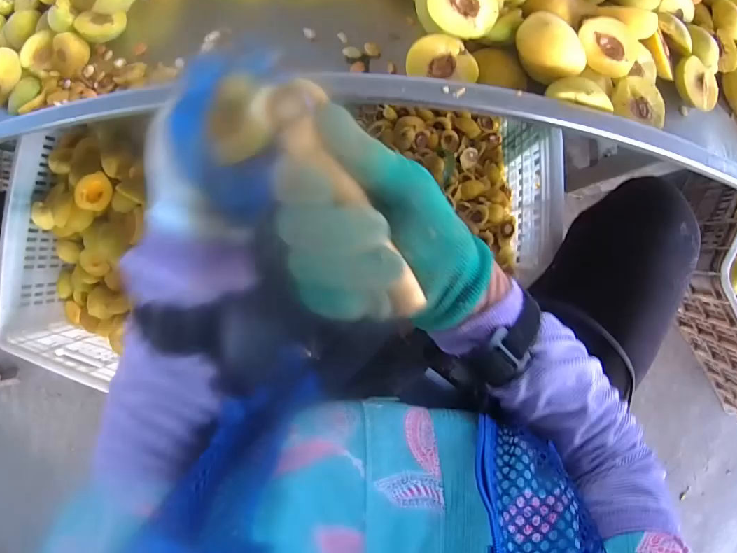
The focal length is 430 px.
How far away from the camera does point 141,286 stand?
0.234 meters

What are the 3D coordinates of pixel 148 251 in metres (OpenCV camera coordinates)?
(-0.132, -0.018, 0.237)

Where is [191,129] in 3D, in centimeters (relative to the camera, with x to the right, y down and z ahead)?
(-10.7, -9.6, 24.3)

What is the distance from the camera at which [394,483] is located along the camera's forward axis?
0.211 m

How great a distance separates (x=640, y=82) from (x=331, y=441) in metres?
0.427

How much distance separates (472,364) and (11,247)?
72.8 cm

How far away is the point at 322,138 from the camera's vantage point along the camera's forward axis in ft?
0.660

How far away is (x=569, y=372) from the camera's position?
25.3 cm

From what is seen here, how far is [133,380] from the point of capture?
248mm

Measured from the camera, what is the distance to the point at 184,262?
240 mm

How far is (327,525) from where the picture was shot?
0.610 ft

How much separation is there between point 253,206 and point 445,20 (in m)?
0.231

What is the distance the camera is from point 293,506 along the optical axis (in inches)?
7.61

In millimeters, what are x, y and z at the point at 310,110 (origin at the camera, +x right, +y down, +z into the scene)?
(-26, -84, 204)

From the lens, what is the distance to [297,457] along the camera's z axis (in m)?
0.221
